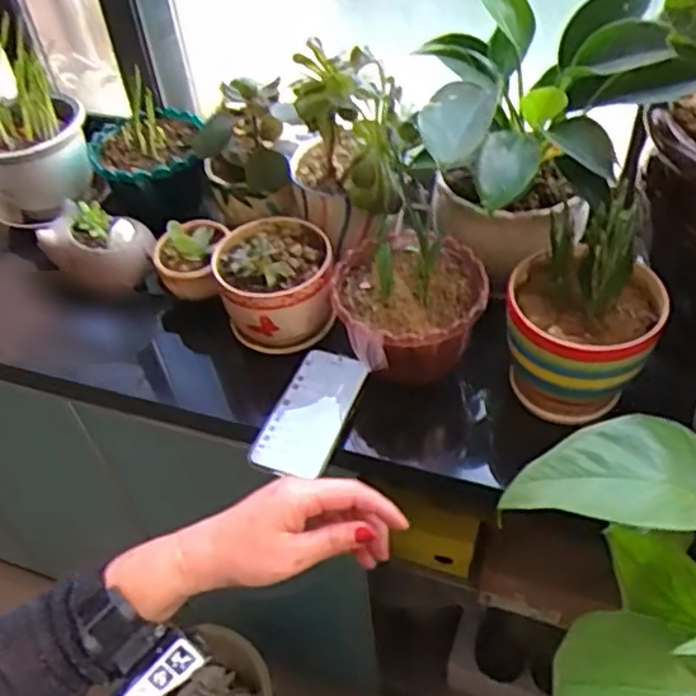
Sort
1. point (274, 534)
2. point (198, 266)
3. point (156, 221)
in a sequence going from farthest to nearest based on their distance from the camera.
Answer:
point (156, 221)
point (198, 266)
point (274, 534)

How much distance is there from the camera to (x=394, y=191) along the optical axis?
72.0cm

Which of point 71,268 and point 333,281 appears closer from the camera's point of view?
point 333,281

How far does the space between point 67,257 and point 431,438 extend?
46.6 centimetres

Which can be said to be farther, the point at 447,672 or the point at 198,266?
the point at 447,672

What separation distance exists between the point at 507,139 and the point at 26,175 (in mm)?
593

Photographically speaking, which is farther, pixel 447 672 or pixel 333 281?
pixel 447 672

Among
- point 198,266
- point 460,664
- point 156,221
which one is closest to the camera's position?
point 198,266

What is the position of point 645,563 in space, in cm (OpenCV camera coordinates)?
(16.4, 11.9, 39.3)

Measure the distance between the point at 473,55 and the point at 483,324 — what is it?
11.47 inches

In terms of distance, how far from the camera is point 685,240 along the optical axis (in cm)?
62.1

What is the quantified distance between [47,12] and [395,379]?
0.748 meters

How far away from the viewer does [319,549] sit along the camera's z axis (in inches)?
18.08

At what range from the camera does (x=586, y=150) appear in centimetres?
60.5

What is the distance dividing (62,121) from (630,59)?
64.5 cm

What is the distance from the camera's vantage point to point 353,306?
67.8cm

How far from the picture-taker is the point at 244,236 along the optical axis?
74.2 cm

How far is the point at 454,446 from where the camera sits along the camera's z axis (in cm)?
79.5

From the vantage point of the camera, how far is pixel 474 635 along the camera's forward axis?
1.193 m

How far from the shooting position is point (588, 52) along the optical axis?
0.631 metres

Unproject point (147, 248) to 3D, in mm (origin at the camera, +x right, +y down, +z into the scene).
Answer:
(-229, -114, 816)

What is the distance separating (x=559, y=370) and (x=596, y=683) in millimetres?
346

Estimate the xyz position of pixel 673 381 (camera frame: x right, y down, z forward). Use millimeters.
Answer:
(313, 32, 685)
